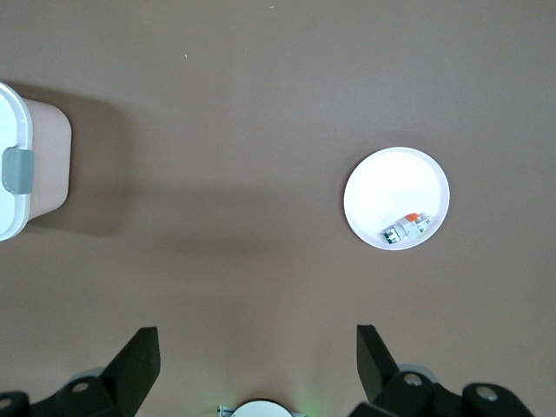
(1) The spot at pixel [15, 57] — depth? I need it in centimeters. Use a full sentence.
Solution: The image puts the spot at pixel [15, 57] at a depth of 59.3cm.
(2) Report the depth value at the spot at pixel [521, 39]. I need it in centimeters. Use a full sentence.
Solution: The spot at pixel [521, 39] has a depth from the camera of 55.0cm.
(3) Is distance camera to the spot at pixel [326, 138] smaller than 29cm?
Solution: Nope.
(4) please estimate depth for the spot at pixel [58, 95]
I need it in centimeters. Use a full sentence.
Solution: Along the camera's viewing axis, the spot at pixel [58, 95] is 60.3cm out.
